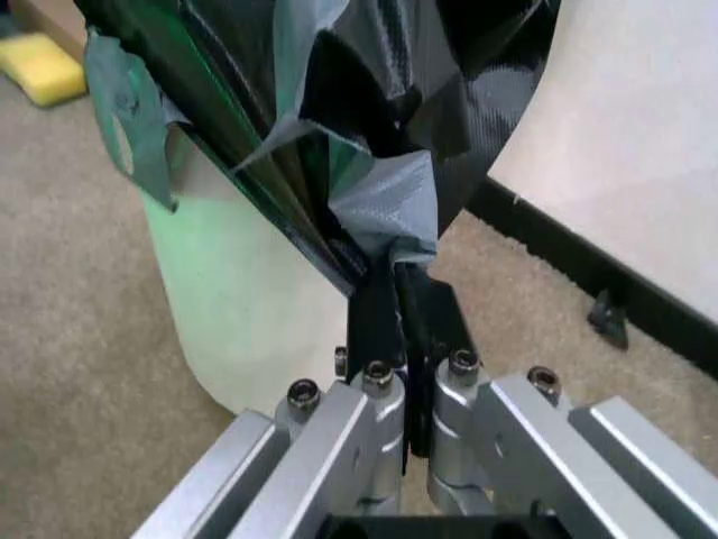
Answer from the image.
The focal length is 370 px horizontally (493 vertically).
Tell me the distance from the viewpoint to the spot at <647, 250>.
17.8 in
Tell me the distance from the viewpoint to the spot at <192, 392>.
12.8 in
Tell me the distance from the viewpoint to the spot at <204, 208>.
7.4 in
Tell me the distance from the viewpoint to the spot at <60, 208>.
16.3 in
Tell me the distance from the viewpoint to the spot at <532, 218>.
20.2 in
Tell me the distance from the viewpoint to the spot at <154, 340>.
13.7 in
